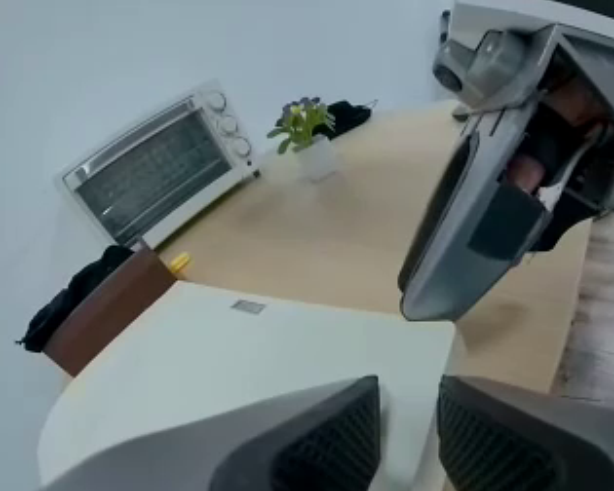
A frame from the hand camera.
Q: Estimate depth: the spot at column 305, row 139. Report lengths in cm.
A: 51.9 cm
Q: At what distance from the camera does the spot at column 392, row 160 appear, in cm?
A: 47.3 cm
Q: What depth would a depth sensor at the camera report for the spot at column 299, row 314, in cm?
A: 18.4 cm
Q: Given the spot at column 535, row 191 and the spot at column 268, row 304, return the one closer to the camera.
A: the spot at column 535, row 191
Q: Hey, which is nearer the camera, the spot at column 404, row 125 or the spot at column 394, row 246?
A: the spot at column 394, row 246
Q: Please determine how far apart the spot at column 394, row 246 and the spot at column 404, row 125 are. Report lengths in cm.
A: 44.3 cm
